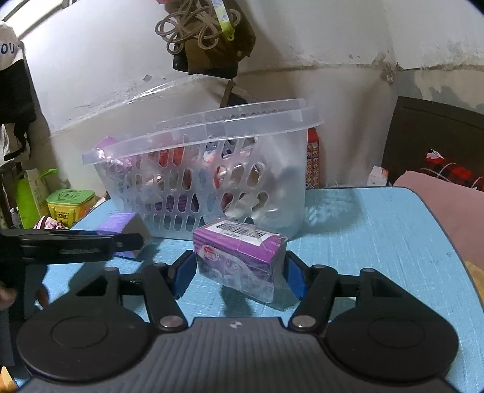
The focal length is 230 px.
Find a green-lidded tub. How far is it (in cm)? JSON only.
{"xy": [70, 202], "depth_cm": 84.4}
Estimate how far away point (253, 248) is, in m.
0.117
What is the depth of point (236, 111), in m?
0.325
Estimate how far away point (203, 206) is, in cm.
22.0
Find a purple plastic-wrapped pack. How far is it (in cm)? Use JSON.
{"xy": [242, 251], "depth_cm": 11.7}
